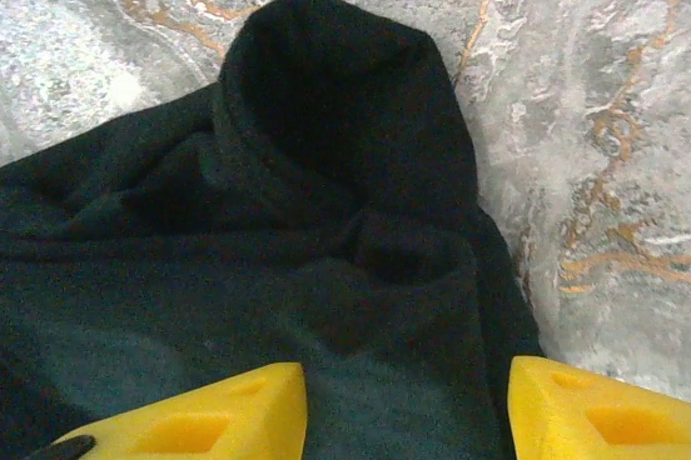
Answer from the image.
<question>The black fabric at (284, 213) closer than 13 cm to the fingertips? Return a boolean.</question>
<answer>true</answer>
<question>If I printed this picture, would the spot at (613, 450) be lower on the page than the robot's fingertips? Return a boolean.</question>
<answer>true</answer>
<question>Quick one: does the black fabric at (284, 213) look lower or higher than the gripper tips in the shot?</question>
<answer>higher</answer>
